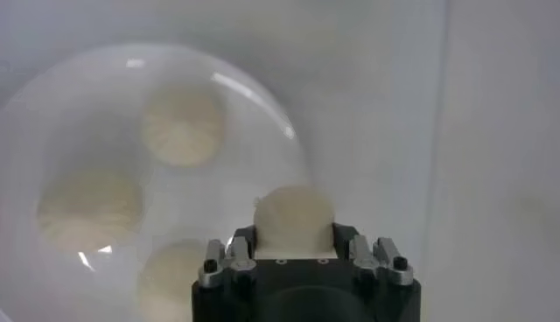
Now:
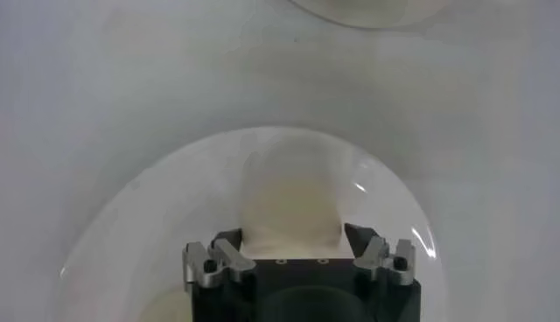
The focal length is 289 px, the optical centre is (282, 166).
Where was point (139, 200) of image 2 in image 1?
[50, 88]
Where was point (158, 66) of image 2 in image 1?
out of view
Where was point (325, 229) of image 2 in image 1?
[212, 131]
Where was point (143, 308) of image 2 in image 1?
[55, 181]
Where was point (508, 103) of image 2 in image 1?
[374, 53]
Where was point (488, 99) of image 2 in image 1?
[357, 48]
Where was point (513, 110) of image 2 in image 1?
[377, 59]
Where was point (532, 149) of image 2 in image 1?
[392, 91]
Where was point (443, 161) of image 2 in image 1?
[318, 93]
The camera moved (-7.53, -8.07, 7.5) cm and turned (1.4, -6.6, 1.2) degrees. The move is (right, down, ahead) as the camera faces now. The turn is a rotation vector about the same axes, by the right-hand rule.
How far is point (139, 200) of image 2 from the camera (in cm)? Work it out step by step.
In image 1: (50, 88)
Lens distortion: small
Without the rotation = (50, 88) rotated by (-1.4, 6.6, -1.2) degrees = (100, 105)
Parallax in y = 105 - 200 = -95 px
Pixels from centre = 105 - 166 = -61 px
Depth = (focal length * move down - pixels from centre * move ahead) / parallax = (289 * (-8.07) - (-61) * 7.5) / (-95) = (-2332.23 - (-457.5)) / (-95) = -1874.73 / (-95) = 19.7 cm
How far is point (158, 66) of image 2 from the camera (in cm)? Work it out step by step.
In image 1: out of view, so can't triangulate
Depth: about 22.2 cm
